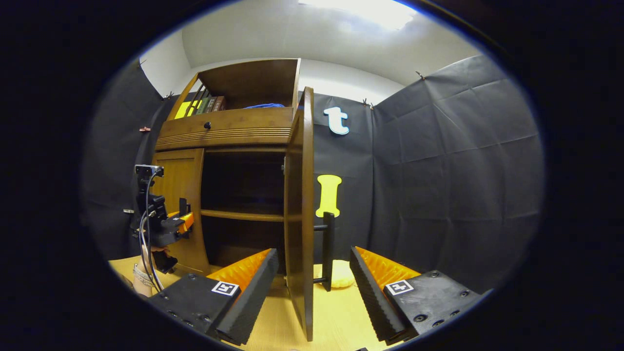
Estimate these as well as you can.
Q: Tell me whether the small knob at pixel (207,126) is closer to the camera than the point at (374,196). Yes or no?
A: yes
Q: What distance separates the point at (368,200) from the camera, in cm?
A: Looks like 115.6 centimetres.
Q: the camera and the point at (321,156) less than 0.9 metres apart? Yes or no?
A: no
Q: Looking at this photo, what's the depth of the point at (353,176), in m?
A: Close to 1.167 metres.
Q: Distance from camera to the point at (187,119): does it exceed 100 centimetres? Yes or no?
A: no
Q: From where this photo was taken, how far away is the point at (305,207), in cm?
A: Close to 13.8 centimetres.
